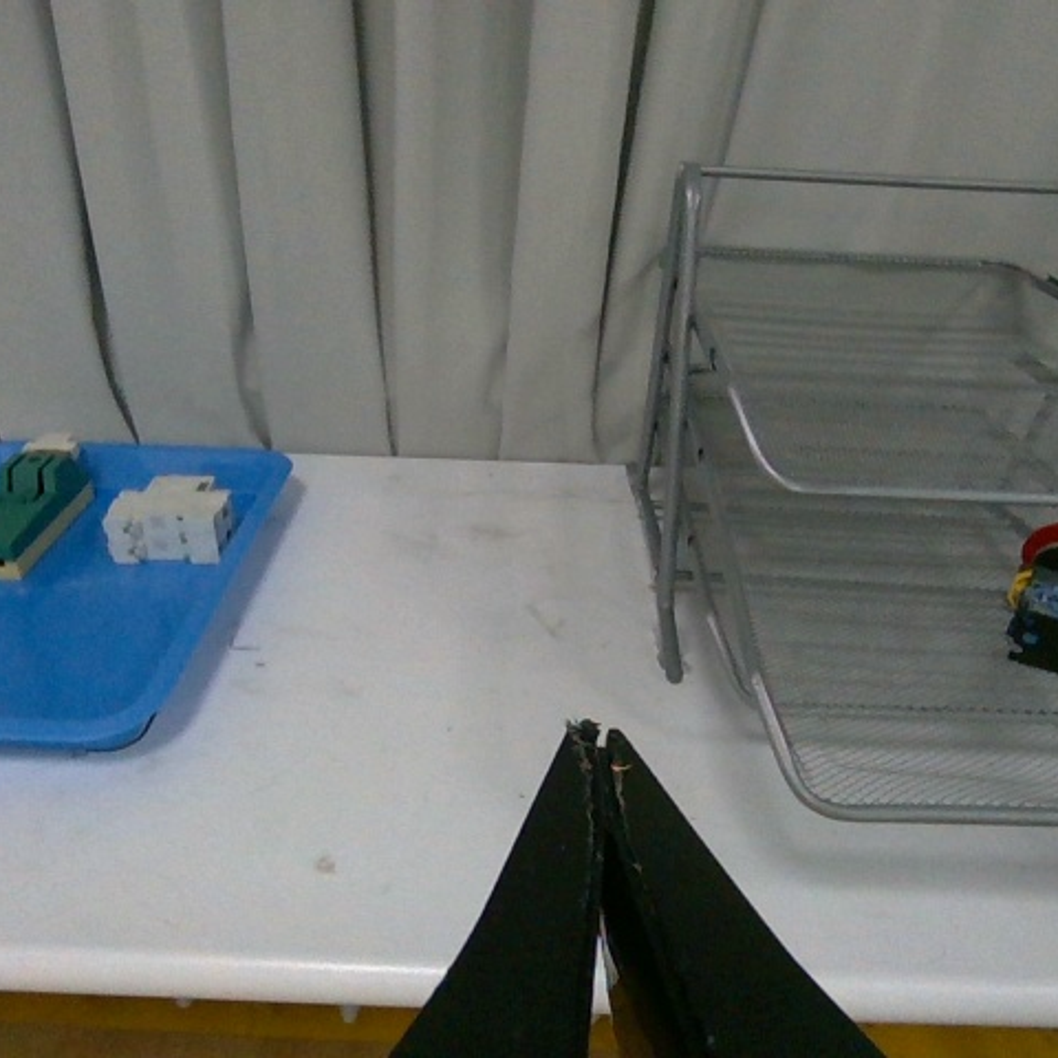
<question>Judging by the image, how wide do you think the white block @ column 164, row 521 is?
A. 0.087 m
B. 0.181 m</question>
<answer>A.</answer>
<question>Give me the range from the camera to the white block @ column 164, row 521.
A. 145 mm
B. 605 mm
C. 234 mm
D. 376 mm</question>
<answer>B.</answer>
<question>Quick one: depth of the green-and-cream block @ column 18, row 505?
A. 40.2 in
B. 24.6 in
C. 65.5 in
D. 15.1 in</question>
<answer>B.</answer>
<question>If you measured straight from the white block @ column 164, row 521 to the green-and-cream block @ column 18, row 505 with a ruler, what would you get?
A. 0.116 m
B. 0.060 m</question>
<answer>A.</answer>
